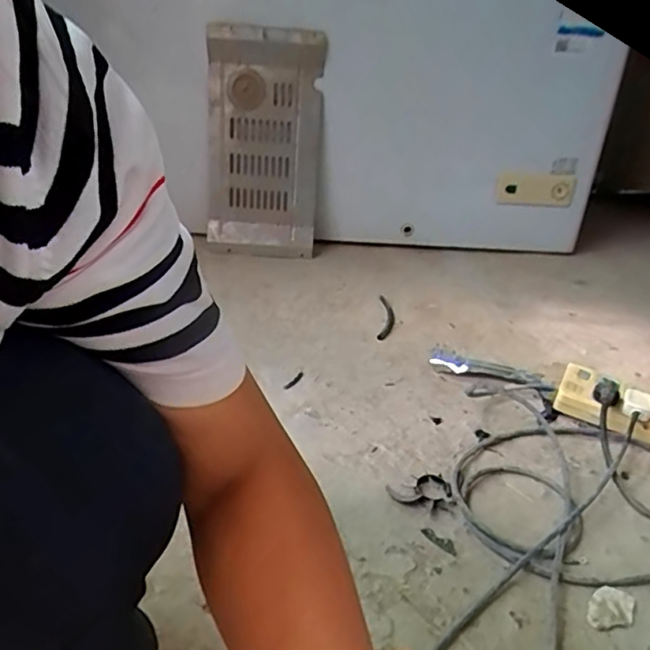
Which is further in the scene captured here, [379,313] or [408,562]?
[379,313]

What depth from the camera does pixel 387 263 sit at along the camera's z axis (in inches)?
52.18

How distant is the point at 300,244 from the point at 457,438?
62.4cm

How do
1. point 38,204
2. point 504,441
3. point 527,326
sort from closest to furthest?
point 38,204
point 504,441
point 527,326

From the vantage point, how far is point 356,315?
112.5 cm

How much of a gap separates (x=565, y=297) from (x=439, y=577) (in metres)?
0.787

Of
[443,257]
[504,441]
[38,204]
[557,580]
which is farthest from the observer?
[443,257]

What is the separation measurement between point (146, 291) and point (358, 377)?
72.2cm

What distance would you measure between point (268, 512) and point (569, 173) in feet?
3.569

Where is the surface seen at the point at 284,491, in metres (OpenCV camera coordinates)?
(-0.022, 0.089, 0.315)

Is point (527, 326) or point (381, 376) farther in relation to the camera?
point (527, 326)

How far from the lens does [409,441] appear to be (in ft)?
2.665

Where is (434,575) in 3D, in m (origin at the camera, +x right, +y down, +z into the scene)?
(0.117, 0.268, 0.628)

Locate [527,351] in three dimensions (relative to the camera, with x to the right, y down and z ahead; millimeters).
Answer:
(368, 48, 1069)

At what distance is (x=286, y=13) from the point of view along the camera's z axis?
1077mm

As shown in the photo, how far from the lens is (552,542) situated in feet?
2.167

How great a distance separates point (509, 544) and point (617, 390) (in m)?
0.306

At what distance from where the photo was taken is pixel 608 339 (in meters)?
1.061

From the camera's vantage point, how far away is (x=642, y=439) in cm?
81.0

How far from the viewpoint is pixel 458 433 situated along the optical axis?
832 millimetres

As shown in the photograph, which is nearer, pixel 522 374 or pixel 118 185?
pixel 118 185

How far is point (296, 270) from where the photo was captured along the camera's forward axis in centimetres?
128.3

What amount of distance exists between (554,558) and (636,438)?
0.862 ft
